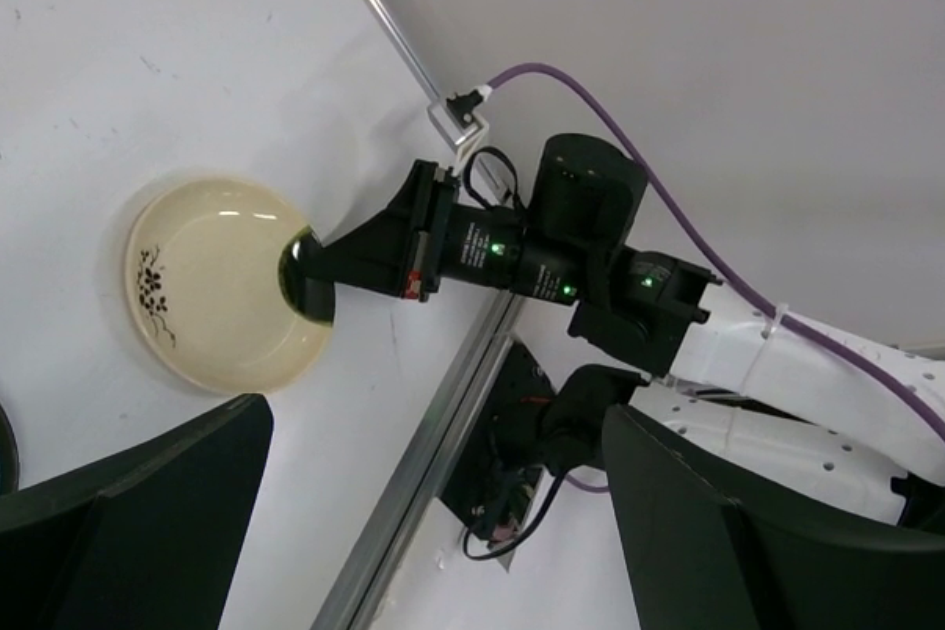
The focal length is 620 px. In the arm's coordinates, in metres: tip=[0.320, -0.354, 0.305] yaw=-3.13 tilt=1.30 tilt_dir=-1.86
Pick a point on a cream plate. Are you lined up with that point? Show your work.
Cream plate: pixel (212, 312)
Going straight down, the gripper lands at: (67, 468)
Gap right in the picture ≈ 0.068 m
Gap up in the picture ≈ 0.107 m
Picture right, in the arm's axes = (cos(yaw), sin(yaw)) = (cos(-3.13), sin(-3.13)) = (-1.000, -0.012)
Picture up, in the arm's axes = (-sin(yaw), cos(yaw)) = (0.012, -1.000)
Move = gap right × picture right + gap up × picture up = 0.068 × (-1.000, -0.012) + 0.107 × (0.012, -1.000) = (-0.067, -0.108) m
Goal = tip + move = (0.320, -0.354) + (-0.067, -0.108) = (0.253, -0.462) m
Distance to move = √((-0.067)² + (-0.108)²) = 0.127 m
Lined up (within 0.02 m)? 0.127 ≥ 0.02, so no
